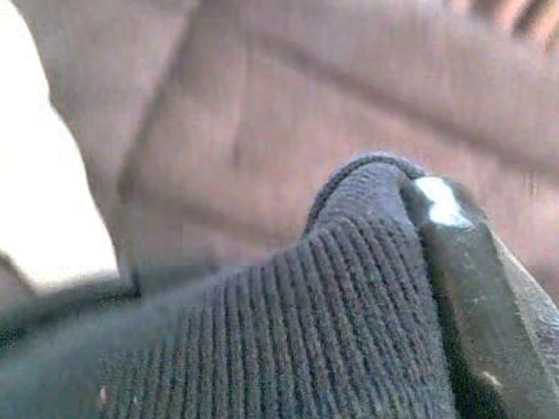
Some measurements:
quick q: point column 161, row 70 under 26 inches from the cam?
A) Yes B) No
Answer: B
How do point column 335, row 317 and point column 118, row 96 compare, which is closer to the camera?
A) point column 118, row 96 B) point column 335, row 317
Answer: B
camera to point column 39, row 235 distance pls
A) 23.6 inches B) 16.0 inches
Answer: A
